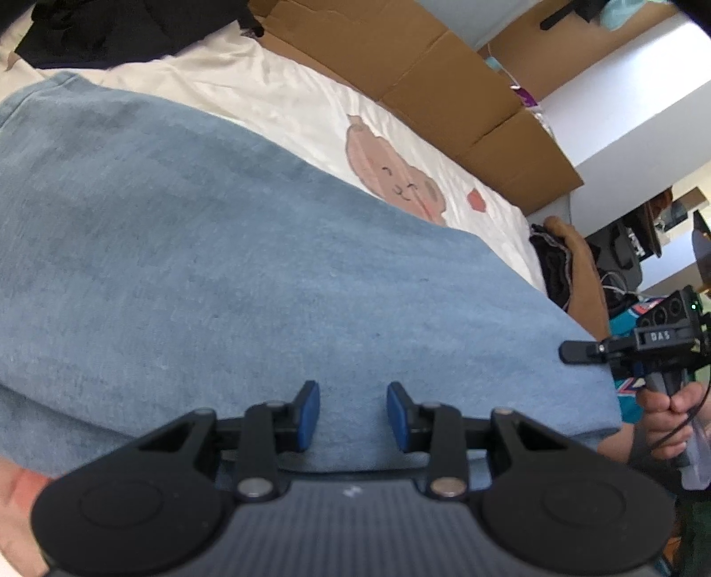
Would you say the spot at pixel [606, 154] or the bed at pixel [311, 111] is farther from the camera? Answer in JSON.
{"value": "spot at pixel [606, 154]"}

The spot at pixel [281, 110] or the spot at pixel [495, 64], farther from camera? Answer in JSON.
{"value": "spot at pixel [495, 64]"}

Does the spot at pixel [194, 84] fall at a range of less than 40 cm from the camera? Answer in JSON.
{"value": true}

At what distance from the camera does the spot at pixel [479, 61] appear? Use cm. Answer in JSON.
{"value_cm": 44.5}

Estimate how far the bed at pixel [311, 111] lies from the spot at pixel [499, 206] in the physical scene. Use cm. Answer in JSON.
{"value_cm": 45.2}

Tell me the distance between the spot at pixel [281, 110] and the spot at pixel [194, 84]. Use cm. Answer in JSON.
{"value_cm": 10.6}

Which sits further from the lens, the spot at pixel [325, 62] or the spot at pixel [499, 206]? Answer in JSON.
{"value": "spot at pixel [499, 206]"}

